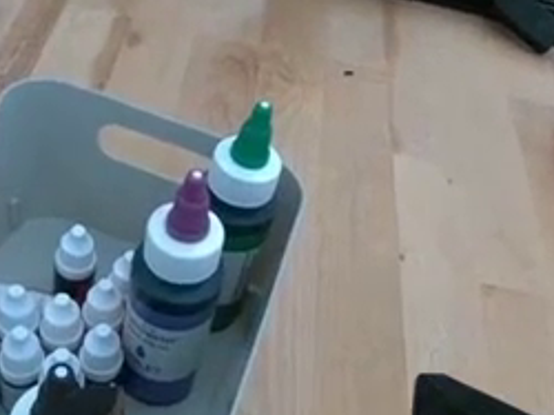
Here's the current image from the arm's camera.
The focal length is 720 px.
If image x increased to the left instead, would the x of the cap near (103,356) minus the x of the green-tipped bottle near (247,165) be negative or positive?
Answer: positive
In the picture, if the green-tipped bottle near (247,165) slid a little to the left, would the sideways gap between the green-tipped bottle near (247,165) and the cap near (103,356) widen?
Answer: no
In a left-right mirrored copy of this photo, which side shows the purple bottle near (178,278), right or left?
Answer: right
